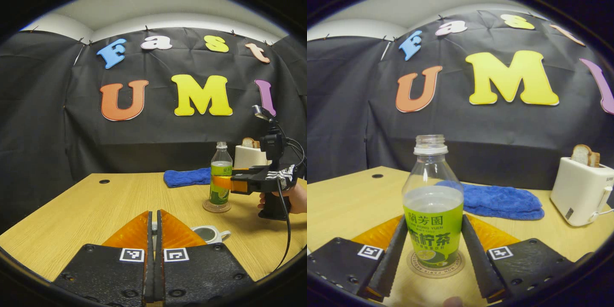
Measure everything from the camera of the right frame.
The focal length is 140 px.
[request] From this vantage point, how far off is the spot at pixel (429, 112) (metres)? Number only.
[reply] 0.610
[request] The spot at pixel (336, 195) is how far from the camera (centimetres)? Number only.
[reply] 27.5
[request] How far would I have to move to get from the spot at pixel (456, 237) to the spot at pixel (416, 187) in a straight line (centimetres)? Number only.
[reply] 7.4
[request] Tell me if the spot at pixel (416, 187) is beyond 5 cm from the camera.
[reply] Yep
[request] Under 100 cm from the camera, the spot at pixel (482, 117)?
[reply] Yep
